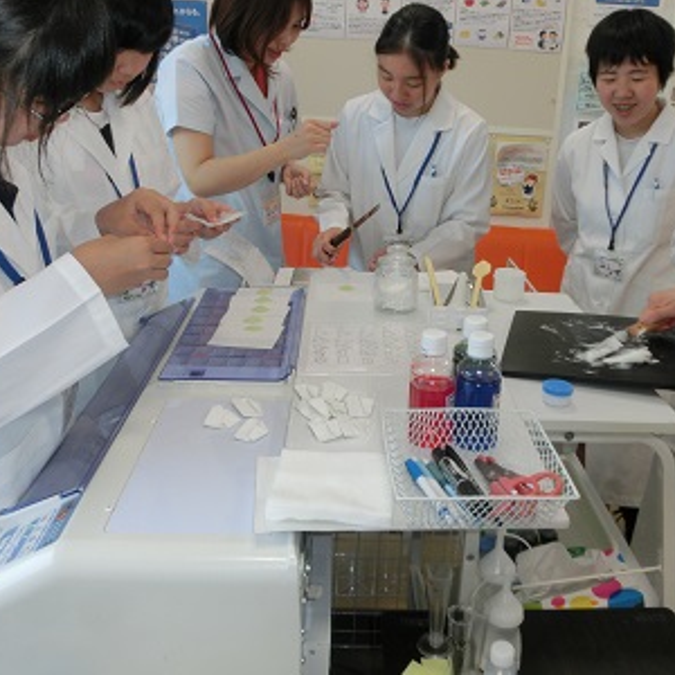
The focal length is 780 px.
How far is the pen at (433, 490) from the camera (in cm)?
85.7
